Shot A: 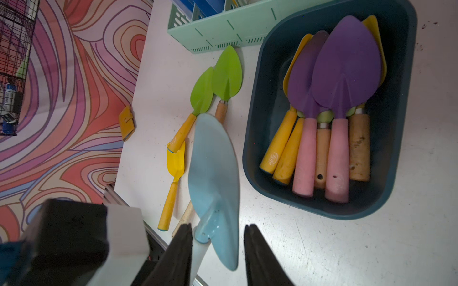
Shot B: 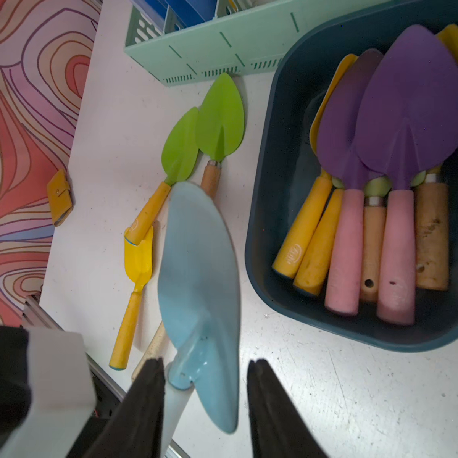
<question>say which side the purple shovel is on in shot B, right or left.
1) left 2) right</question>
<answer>2</answer>
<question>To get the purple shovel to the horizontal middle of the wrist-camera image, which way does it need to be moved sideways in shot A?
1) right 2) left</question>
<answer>2</answer>
